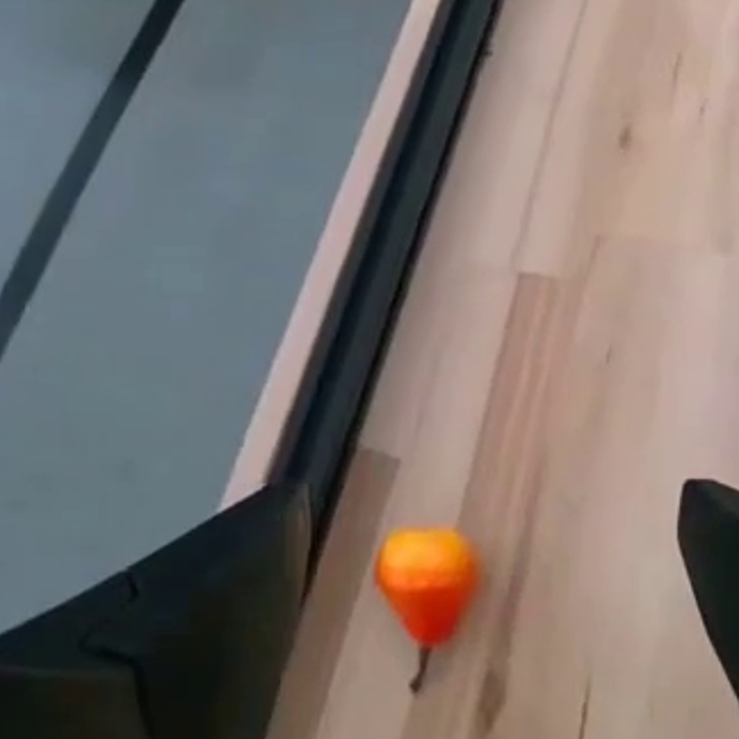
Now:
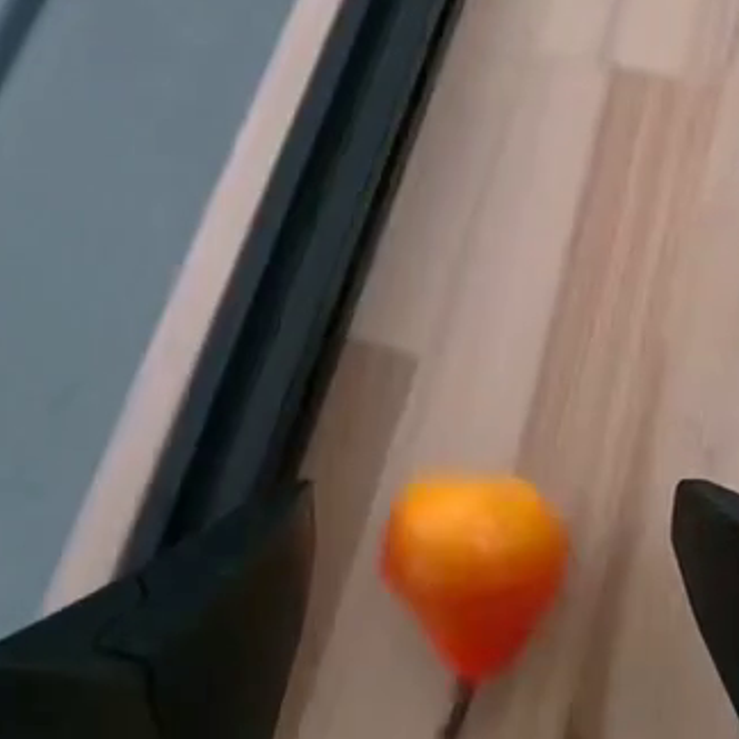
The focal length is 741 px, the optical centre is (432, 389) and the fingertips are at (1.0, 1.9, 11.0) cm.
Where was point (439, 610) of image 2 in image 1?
[409, 606]
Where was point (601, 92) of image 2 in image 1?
[511, 288]
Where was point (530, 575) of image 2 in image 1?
[462, 586]
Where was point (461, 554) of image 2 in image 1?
[423, 573]
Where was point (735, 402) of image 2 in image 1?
[587, 486]
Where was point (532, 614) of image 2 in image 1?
[462, 609]
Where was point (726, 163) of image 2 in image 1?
[586, 333]
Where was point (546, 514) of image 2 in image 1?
[469, 551]
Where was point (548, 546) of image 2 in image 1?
[473, 570]
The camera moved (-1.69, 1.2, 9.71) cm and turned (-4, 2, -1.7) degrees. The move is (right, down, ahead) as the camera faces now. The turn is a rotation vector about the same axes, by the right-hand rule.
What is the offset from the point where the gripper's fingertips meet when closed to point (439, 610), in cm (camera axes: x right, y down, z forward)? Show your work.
Match in image 1: (409, 606)
Lens distortion: small
Corrected for the turn = (409, 606) rotated by (4, -2, 1.7) degrees = (378, 550)
Parallax in x = 378 - 439 = -61 px
Pixels from centre = 378 - 432 = -54 px
Depth = (focal length × move right - pixels from centre × move ahead) / parallax = (741 × (-1.69) - (-54) × 9.71) / (-61) = (-1252.29 - (-524.34)) / (-61) = -727.95 / (-61) = 11.9 cm
Right of the camera = (x - centre x) × depth / focal length = (439 - 432) × 11.9 / 741 = 0.1 cm
Down from the camera = (y - centre y) × depth / focal length = (610 - 389) × 11.9 / 741 = 3.5 cm
Offset = (right, down, depth) - fingertips = (0.1, 3.5, 11.9) - (1.0, 1.9, 11.0) = (-0.9, 1.6, 0.9) cm
Would the fingertips close on that exact spot? no
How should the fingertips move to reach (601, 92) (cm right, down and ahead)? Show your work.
Match in image 1: (511, 288)
Lens distortion: small
Corrected for the turn = (511, 288) rotated by (4, -2, 1.7) degrees = (489, 237)
Parallax in y = 237 - 92 = 145 px
Pixels from centre = 237 - 389 = -152 px
Depth = (focal length × move down - pixels from centre × move ahead) / parallax = (741 × 1.2 - (-152) × 9.71) / 145 = (889.2 - (-1475.92)) / 145 = 2365.12 / 145 = 16.3 cm
Right of the camera = (x - centre x) × depth / focal length = (601 - 432) × 16.3 / 741 = 3.7 cm
Down from the camera = (y - centre y) × depth / focal length = (92 - 389) × 16.3 / 741 = -6.5 cm
Offset = (right, down, depth) - fingertips = (3.7, -6.5, 16.3) - (1.0, 1.9, 11.0) = (2.7, -8.4, 5.3) cm
Would the fingertips close on that exact spot? no
